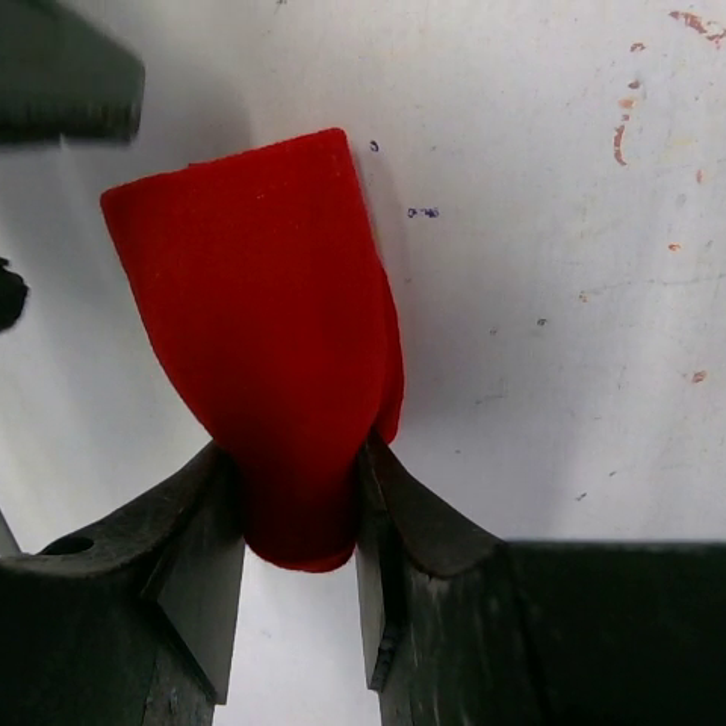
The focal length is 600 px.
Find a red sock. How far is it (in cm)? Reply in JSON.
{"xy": [257, 318], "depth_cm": 10.6}
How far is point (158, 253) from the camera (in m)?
0.10
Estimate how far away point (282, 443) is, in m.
0.12
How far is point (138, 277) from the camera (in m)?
0.11
